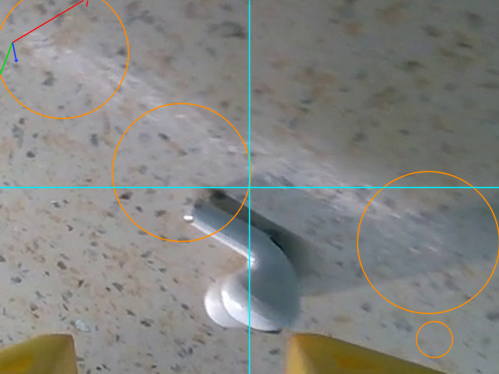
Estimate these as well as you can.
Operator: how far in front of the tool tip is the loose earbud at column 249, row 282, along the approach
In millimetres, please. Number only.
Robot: 33
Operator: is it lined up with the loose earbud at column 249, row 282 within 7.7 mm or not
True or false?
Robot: False.
